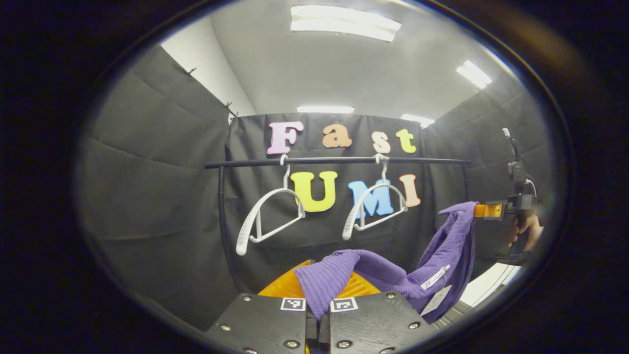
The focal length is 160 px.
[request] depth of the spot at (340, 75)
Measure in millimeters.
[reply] 1924 millimeters
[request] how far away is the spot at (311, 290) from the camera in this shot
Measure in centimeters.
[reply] 6.5 centimeters
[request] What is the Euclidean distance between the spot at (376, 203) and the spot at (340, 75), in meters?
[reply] 2.204 meters
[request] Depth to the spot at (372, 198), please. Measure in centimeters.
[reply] 107.1 centimeters
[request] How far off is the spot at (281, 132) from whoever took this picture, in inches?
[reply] 48.7 inches
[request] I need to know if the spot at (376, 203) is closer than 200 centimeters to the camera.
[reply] yes
